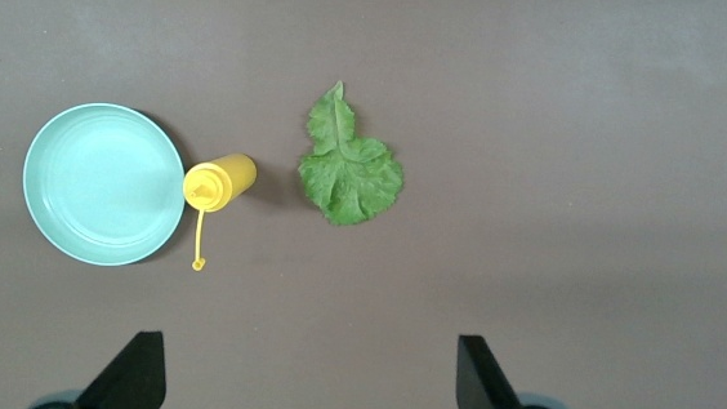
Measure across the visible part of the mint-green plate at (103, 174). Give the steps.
Real size ≈ 19.8 cm
Edges: (103, 103), (103, 265)
Size in pixels = 265 - 103 = 162 px
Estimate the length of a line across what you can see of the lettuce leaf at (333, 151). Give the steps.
Real size ≈ 14.3 cm
Edges: (309, 117), (377, 214)
Size in pixels = √((377 - 309)² + (214 - 117)²) = 118 px
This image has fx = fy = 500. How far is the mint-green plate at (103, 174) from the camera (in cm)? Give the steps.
Distance = focal length × real size / size in pixels = 500 × 19.8 / 162 = 61.1 cm
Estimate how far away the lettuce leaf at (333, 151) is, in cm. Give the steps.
Distance = focal length × real size / size in pixels = 500 × 14.3 / 118 = 60.6 cm
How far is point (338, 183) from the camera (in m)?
0.605
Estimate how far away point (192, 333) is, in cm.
64.5
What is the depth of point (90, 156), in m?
0.612
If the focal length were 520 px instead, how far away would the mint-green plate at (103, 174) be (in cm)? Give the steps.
Distance = focal length × real size / size in pixels = 520 × 19.8 / 162 = 63.6 cm
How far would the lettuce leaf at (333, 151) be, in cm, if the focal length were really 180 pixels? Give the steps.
Distance = focal length × real size / size in pixels = 180 × 14.3 / 118 = 21.8 cm
